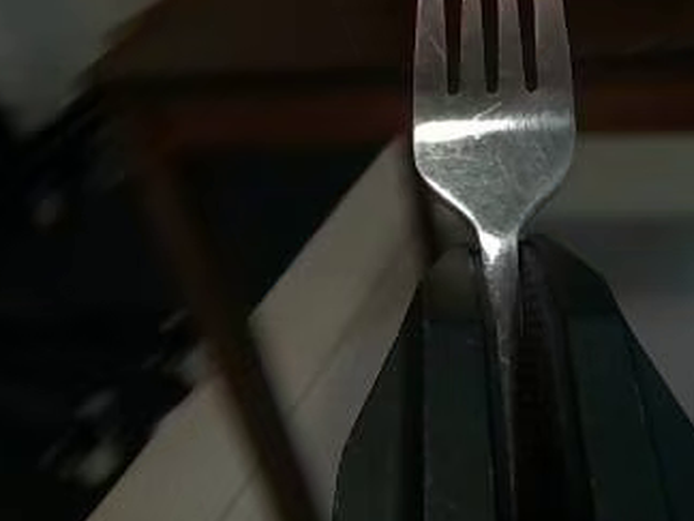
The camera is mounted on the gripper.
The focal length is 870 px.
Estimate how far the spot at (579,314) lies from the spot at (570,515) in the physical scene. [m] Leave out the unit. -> 0.02
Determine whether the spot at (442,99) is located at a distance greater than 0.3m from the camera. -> nope
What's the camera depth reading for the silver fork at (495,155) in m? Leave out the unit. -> 0.11
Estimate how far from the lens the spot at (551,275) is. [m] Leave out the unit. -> 0.09
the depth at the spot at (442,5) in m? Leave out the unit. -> 0.13
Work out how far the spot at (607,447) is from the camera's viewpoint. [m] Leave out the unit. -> 0.07
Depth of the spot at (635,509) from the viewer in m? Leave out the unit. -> 0.07
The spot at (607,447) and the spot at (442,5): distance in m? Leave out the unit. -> 0.08
